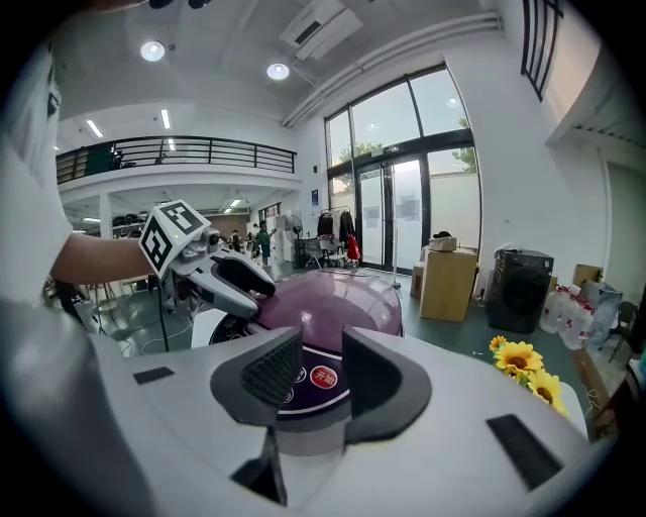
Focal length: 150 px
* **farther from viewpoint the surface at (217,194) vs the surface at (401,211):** The surface at (217,194)
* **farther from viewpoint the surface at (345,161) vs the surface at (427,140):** The surface at (345,161)
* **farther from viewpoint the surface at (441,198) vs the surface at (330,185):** The surface at (330,185)
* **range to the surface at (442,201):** 2.24 meters
